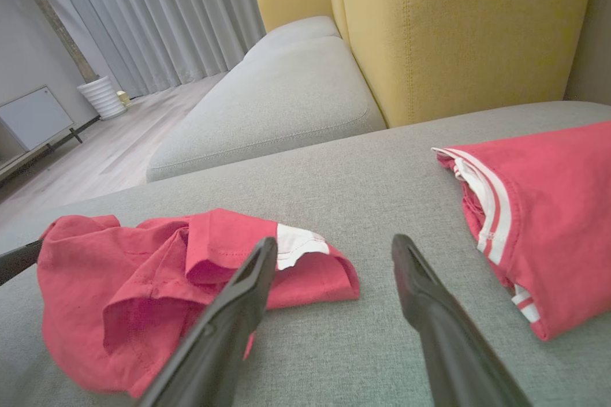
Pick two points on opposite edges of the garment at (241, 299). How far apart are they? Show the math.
Physical size ≈ 20.9 cm
Opposite edges: (43, 308), (358, 295)
Size in the image = sqrt((358 - 43)^2 + (308 - 295)^2) = 315 px
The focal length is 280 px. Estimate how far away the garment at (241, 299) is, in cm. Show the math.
Distance from the camera = focal length * physical size / size in the image = 280 * 20.9 / 315 = 18.6 cm
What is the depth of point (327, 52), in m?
1.035
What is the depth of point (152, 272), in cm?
18.4
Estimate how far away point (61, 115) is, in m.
2.265
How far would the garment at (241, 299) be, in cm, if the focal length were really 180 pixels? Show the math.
Distance from the camera = focal length * physical size / size in the image = 180 * 20.9 / 315 = 11.9 cm
